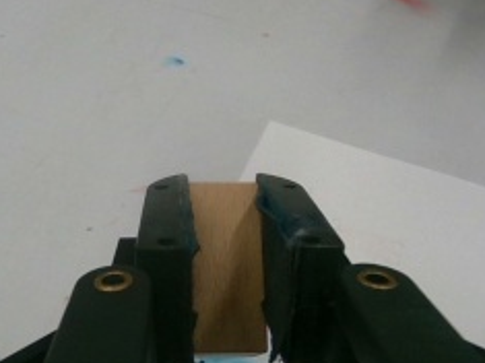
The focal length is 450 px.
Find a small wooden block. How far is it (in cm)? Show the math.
Position in the image: (225, 265)
Edges: (225, 183), (230, 352)
Apparent size = sqrt((230 - 225)^2 + (352 - 183)^2) = 169 px
Actual size ≈ 4.0 cm
Depth = focal length * actual size / apparent size = 450 * 4.0 / 169 = 10.7 cm
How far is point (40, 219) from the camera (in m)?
0.240
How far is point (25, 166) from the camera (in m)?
0.257
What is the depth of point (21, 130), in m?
0.269
